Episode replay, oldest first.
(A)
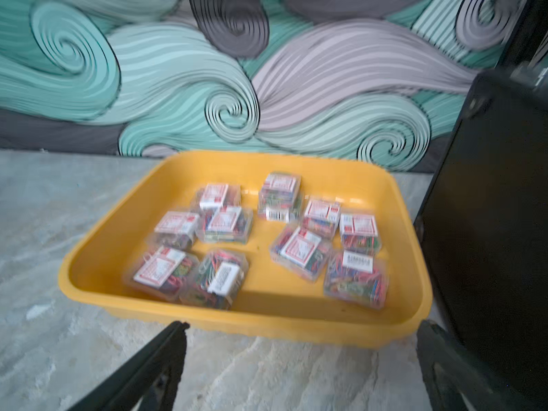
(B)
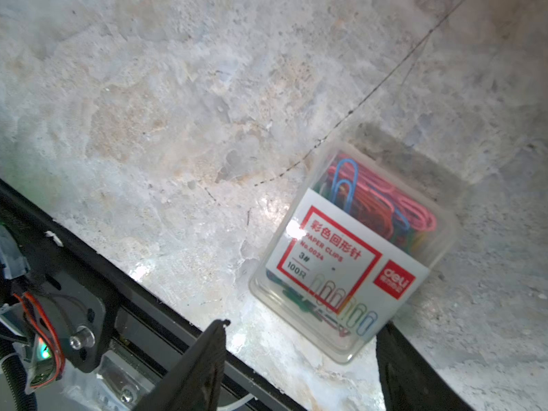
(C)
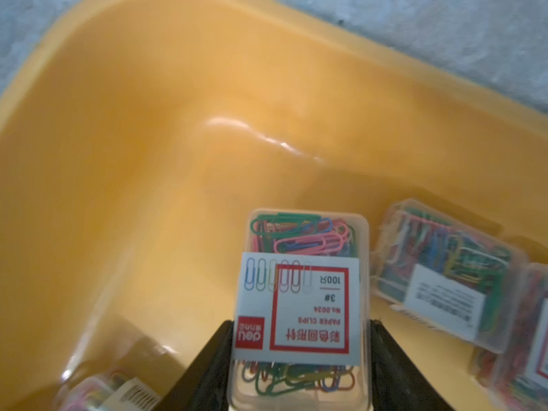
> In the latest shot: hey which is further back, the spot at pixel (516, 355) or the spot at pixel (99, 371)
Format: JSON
{"estimate": "spot at pixel (99, 371)"}
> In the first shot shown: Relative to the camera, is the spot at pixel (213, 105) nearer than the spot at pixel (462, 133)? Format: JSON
{"estimate": false}
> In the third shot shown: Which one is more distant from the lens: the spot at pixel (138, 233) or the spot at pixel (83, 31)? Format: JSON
{"estimate": "spot at pixel (138, 233)"}
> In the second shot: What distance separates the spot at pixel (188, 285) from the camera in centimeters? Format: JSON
{"estimate_cm": 14.4}
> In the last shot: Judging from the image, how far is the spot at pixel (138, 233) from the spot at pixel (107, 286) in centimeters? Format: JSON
{"estimate_cm": 3.2}
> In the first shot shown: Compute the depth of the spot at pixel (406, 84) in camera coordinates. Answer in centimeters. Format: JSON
{"estimate_cm": 41.3}
